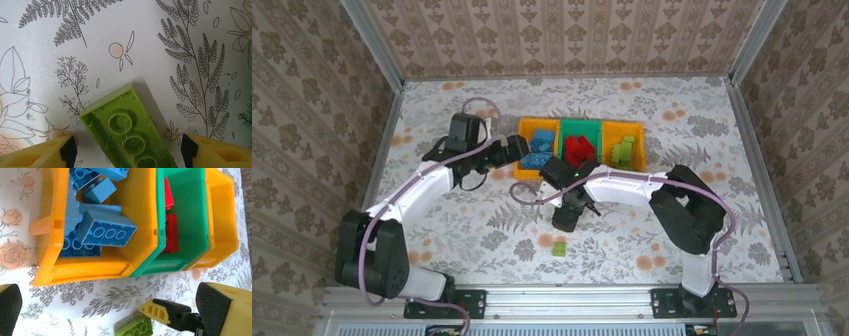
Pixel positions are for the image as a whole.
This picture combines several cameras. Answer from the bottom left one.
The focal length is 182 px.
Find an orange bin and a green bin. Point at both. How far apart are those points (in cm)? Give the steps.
Orange bin: pixel (224, 220), depth ≈ 36.0 cm
Green bin: pixel (186, 183), depth ≈ 30.0 cm
Gap across the image ≈ 11.9 cm
Depth gap = 36.0 - 30.0 = 6.0 cm
Total distance = √(gap across the image² + depth gap²) = √(11.9² + 6.0²) = 13.3 cm
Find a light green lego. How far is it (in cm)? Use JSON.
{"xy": [135, 327], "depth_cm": 26.5}
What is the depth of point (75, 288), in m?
0.225
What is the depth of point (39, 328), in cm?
19.6
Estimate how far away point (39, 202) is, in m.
0.209
